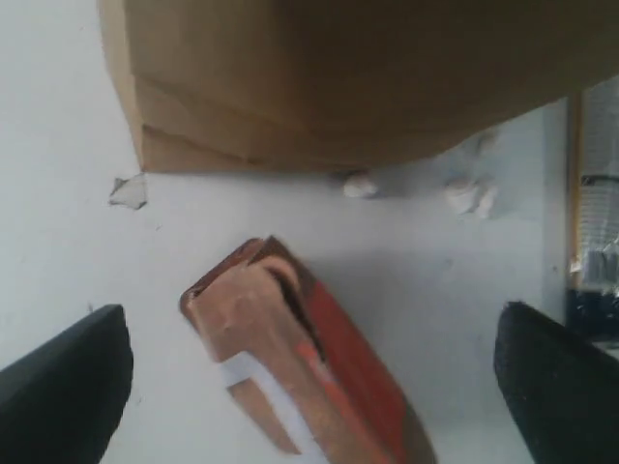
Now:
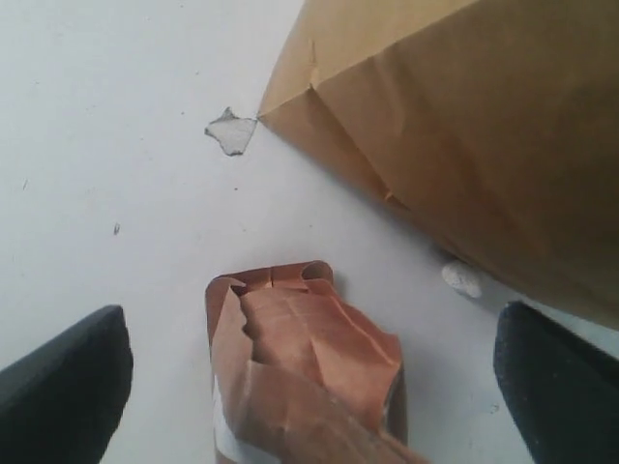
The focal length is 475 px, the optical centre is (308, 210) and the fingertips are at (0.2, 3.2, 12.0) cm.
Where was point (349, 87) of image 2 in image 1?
[150, 106]
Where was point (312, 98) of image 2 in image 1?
[148, 129]
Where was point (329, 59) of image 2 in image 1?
[133, 99]
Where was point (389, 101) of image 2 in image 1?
[169, 98]
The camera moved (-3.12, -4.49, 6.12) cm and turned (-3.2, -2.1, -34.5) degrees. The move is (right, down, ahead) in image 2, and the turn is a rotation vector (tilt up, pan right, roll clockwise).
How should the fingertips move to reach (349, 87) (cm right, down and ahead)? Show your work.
In image 1: (150, 106)
Lens distortion: small
With the camera's turn undone = (150, 106) rotated by (3.2, 2.1, 34.5) degrees = (260, 13)
Parallax in x = 260 - 349 = -89 px
Pixels from centre = 260 - 308 = -48 px
Depth = (focal length * move right - pixels from centre * move ahead) / parallax = (475 * (-3.12) - (-48) * 6.12) / (-89) = (-1482 - (-293.76)) / (-89) = -1188.24 / (-89) = 13.4 cm
Right of the camera = (x - centre x) * depth / focal length = (349 - 308) * 13.4 / 475 = 1.2 cm
Down from the camera = (y - centre y) * depth / focal length = (87 - 210) * 13.4 / 475 = -3.5 cm
Offset = (right, down, depth) - fingertips = (1.2, -3.5, 13.4) - (0.2, 3.2, 12.0) = (1.0, -6.7, 1.4) cm
Would closing now pinch that exact spot? no
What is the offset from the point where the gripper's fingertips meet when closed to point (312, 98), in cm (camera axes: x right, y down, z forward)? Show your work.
In image 1: (148, 129)
Lens distortion: small
With the camera's turn undone = (148, 129) rotated by (3.2, 2.1, 34.5) degrees = (246, 32)
Parallax in x = 246 - 312 = -66 px
Pixels from centre = 246 - 308 = -62 px
Depth = (focal length * move right - pixels from centre * move ahead) / parallax = (475 * (-3.12) - (-62) * 6.12) / (-66) = (-1482 - (-379.44)) / (-66) = -1102.56 / (-66) = 16.7 cm
Right of the camera = (x - centre x) * depth / focal length = (312 - 308) * 16.7 / 475 = 0.1 cm
Down from the camera = (y - centre y) * depth / focal length = (98 - 210) * 16.7 / 475 = -3.9 cm
Offset = (right, down, depth) - fingertips = (0.1, -3.9, 16.7) - (0.2, 3.2, 12.0) = (-0.1, -7.1, 4.7) cm
Would closing now pinch that exact spot? no
